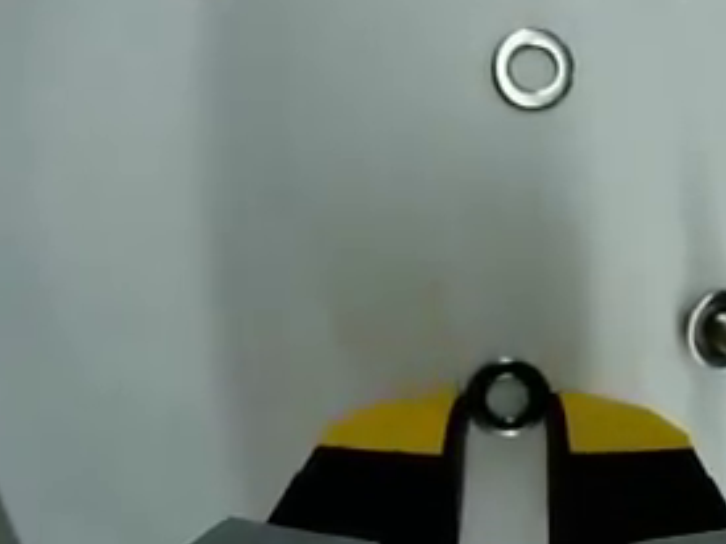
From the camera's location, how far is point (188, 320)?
0.137m

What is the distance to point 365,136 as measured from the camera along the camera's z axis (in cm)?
12.4

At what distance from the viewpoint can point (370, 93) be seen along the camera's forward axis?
123 millimetres

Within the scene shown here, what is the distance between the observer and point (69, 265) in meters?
0.143

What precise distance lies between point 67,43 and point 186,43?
43mm

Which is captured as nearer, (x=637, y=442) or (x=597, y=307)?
(x=637, y=442)

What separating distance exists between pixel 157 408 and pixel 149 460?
0.058 ft

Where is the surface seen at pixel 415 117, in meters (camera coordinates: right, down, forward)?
(0.011, -0.034, 0.121)

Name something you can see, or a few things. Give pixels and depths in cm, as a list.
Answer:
- small washer (508, 400): 12.4 cm
- white tabletop (273, 194): 12.9 cm

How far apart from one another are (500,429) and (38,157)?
0.467 ft

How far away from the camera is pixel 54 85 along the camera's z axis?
139mm

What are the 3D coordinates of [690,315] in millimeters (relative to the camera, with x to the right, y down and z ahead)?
(73, 13, 113)

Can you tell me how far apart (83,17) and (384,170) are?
99 mm

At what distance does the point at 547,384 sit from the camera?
0.122 m

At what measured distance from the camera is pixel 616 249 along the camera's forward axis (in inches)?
4.59

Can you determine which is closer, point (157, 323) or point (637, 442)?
point (637, 442)

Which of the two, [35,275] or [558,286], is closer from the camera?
[558,286]

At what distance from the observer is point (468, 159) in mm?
120
